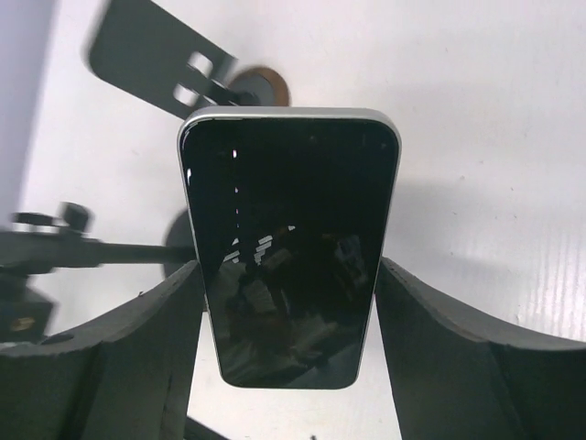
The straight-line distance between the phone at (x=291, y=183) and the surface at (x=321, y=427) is 24.6 cm.
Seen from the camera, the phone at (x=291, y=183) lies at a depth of 11.9 cm.
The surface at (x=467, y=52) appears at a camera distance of 26.3 cm.
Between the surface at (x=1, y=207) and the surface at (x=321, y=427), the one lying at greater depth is the surface at (x=1, y=207).
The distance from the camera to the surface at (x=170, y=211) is 40.6 cm.
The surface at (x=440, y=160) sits 26.4 cm from the camera.
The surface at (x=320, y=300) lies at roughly 14.8 cm from the camera.
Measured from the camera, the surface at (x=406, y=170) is 27.7 cm away.
